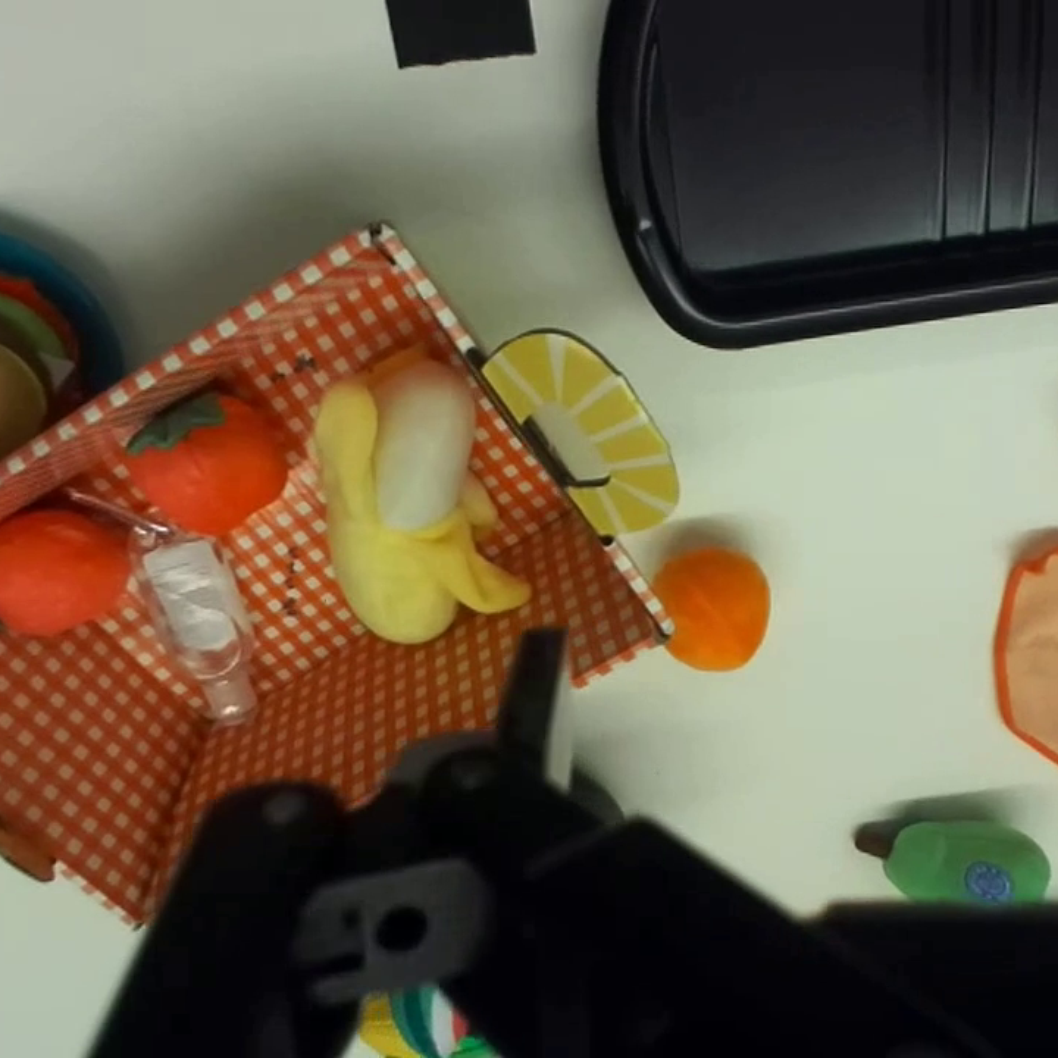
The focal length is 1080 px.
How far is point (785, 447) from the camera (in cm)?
47.3
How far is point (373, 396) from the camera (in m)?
0.387
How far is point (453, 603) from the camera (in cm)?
44.2
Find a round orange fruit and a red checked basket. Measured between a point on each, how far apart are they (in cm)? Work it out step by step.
Round orange fruit: pixel (713, 609), depth: about 46.7 cm
Red checked basket: pixel (331, 735), depth: about 45.2 cm
Offset in the image plane: about 16.9 cm
Depth offset = 46.7 - 45.2 = 1.5 cm
Straight-line distance = sqrt(offset in the image plane^2 + depth offset^2) = sqrt(16.9^2 + 1.5^2) = 17.0 cm
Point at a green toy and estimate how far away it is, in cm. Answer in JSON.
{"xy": [966, 860], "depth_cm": 55.3}
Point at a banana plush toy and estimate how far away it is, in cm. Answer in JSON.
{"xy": [406, 542], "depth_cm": 40.1}
